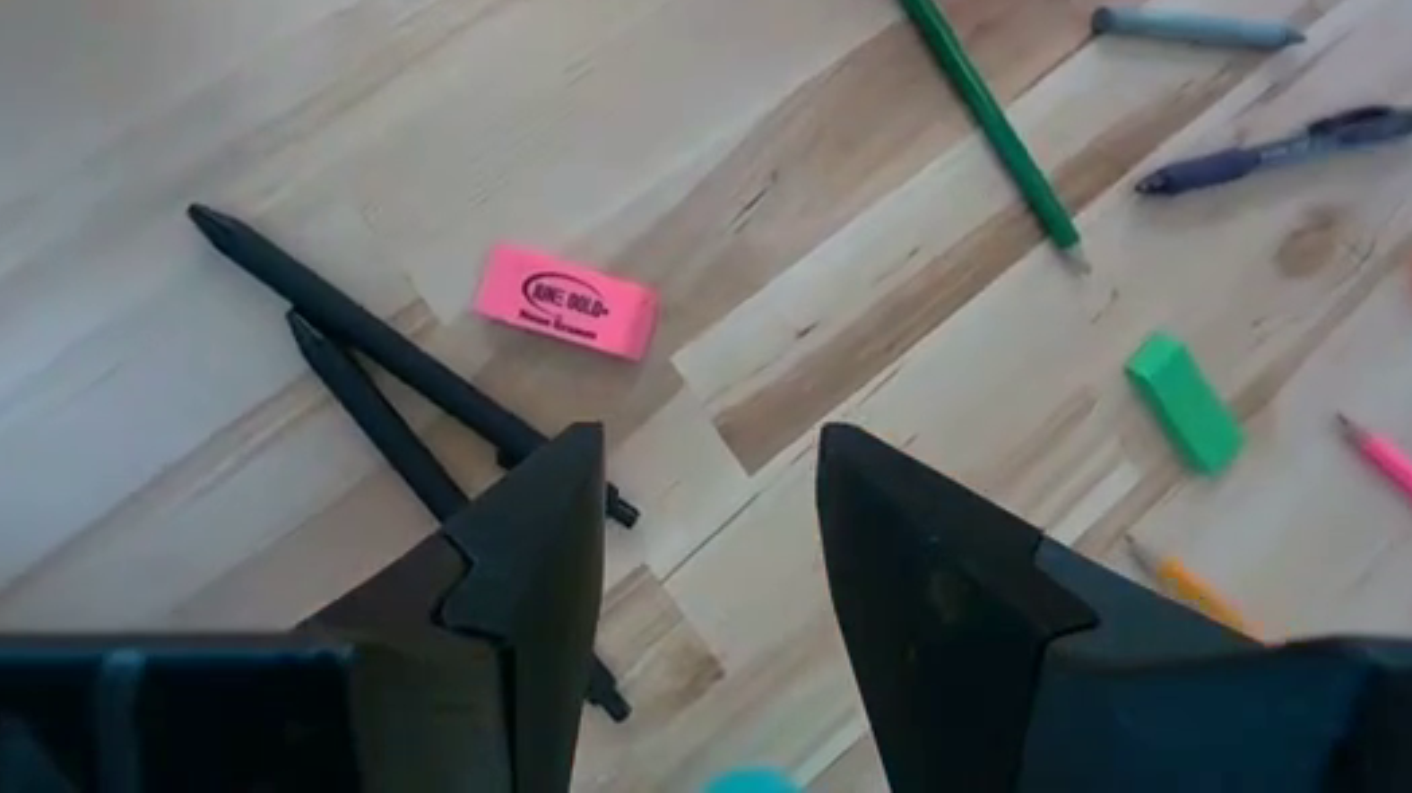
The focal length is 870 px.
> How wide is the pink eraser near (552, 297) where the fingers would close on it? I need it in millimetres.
21 mm
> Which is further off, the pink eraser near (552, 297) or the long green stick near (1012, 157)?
The long green stick
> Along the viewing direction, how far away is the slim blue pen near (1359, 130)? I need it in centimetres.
31.8 cm
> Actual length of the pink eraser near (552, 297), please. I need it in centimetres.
5.0 cm
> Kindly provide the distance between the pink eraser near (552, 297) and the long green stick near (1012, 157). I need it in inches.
6.3 in
